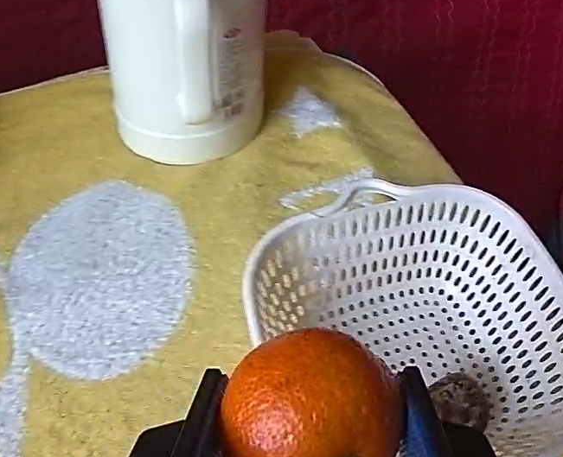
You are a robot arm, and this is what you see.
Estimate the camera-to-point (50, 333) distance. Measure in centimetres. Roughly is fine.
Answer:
Close to 31cm.
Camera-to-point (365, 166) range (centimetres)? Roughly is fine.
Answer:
The depth is 42cm.
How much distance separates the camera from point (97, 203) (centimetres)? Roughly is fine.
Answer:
I'd say 38cm.
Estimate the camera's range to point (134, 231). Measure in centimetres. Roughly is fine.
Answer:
Approximately 36cm.
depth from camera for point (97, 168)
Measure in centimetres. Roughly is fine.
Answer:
About 41cm.
